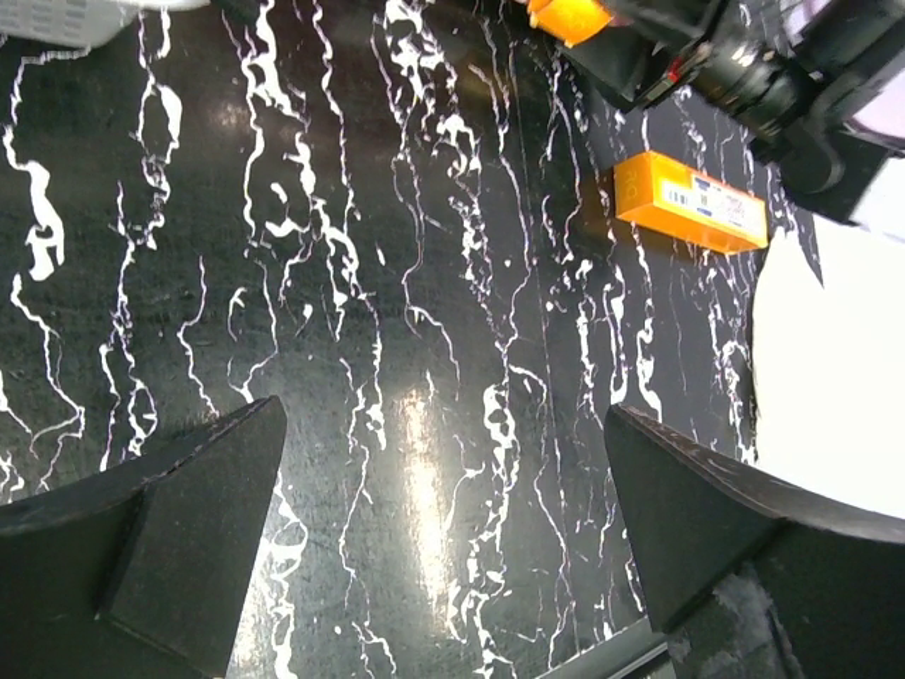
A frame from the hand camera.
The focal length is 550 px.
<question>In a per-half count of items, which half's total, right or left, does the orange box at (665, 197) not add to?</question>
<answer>Left</answer>
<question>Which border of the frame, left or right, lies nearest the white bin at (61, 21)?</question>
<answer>Left</answer>
